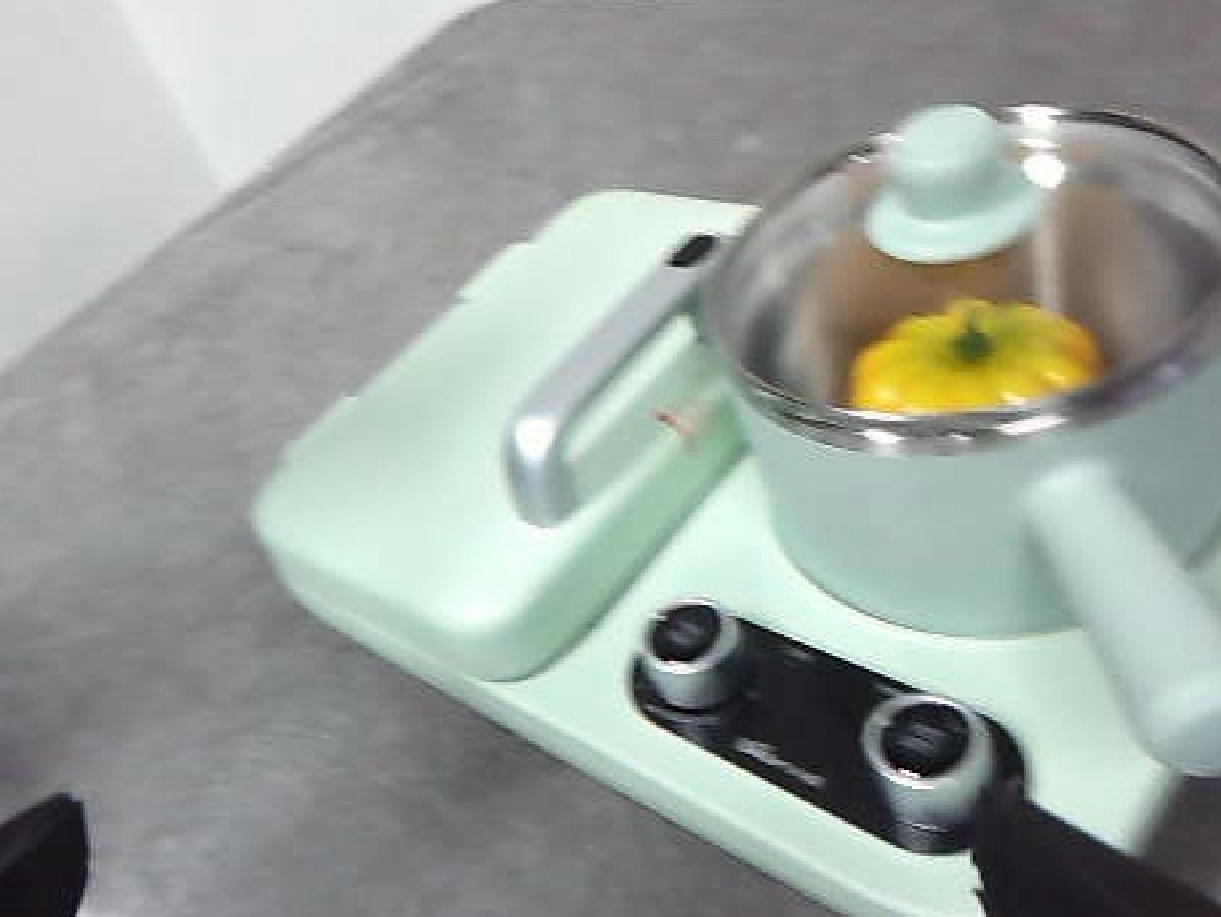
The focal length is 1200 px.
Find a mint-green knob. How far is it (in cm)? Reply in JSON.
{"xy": [953, 201], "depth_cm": 34.6}
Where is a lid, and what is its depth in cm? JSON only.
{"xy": [1102, 219], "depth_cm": 39.1}
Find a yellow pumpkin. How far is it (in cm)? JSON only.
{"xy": [977, 353], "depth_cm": 39.6}
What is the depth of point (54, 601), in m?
0.666
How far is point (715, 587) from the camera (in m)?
0.431
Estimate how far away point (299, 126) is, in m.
1.483
